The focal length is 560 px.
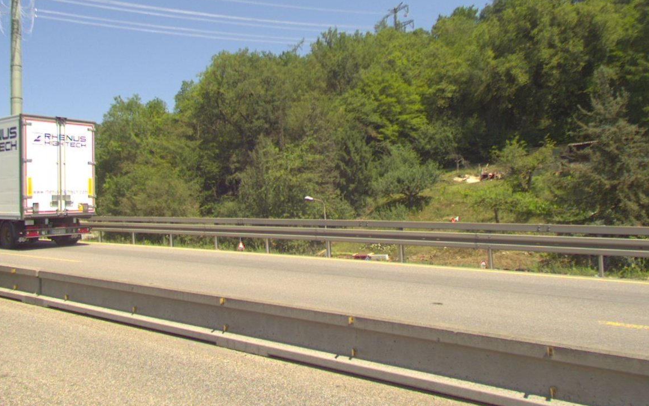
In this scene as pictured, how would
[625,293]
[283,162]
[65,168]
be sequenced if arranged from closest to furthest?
[625,293]
[65,168]
[283,162]

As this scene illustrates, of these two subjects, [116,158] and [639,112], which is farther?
[639,112]

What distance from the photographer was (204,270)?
11.4 m

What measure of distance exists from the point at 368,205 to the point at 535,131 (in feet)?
69.4

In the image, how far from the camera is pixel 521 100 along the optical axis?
227ft

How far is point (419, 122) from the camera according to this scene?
246 ft

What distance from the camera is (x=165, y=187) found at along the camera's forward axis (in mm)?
61498

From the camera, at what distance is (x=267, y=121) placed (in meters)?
68.1

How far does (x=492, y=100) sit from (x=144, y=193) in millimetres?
44747

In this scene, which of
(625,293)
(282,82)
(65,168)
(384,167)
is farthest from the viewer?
(282,82)

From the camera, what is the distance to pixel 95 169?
16.5 metres

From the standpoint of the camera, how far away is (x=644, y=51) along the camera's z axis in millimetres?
52686

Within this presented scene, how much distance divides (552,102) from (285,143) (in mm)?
31595

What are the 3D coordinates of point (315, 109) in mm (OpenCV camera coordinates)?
(-1068, -9774, 60934)

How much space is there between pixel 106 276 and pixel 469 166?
2538 inches

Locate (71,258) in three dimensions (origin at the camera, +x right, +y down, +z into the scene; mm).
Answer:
(-6600, 1424, 14054)

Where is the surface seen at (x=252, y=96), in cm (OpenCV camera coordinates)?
(-1017, -1451, 7840)

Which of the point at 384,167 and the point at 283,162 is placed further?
the point at 384,167

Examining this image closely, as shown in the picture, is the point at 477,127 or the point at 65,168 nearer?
the point at 65,168

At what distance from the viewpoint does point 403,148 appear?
74.0 meters

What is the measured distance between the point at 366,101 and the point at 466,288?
6312cm

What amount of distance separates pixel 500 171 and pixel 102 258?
57.6 meters

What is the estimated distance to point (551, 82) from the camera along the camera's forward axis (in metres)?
64.7
